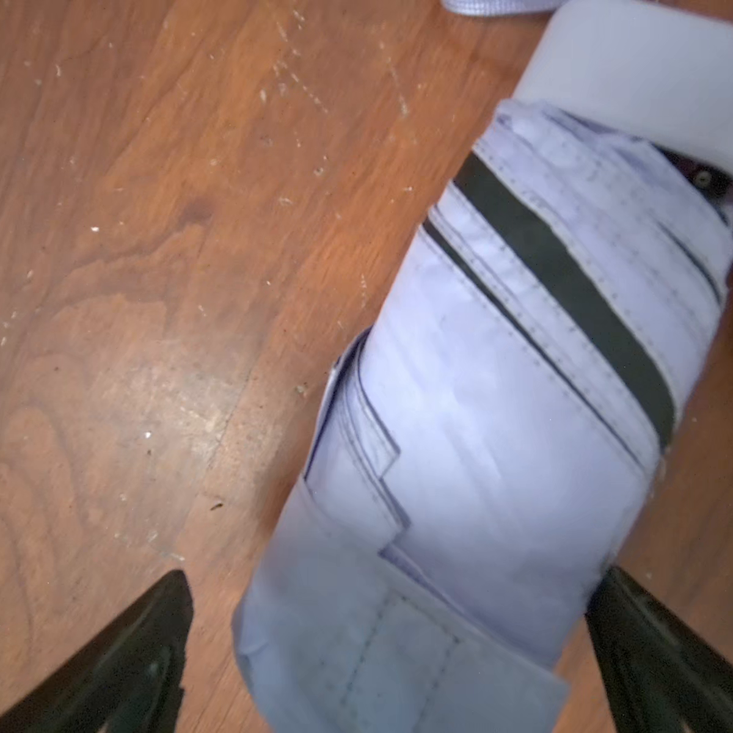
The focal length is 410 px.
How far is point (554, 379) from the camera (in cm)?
7.1
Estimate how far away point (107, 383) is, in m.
0.12
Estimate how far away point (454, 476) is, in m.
0.07
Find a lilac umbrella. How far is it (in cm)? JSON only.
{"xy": [495, 380], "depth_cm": 7.3}
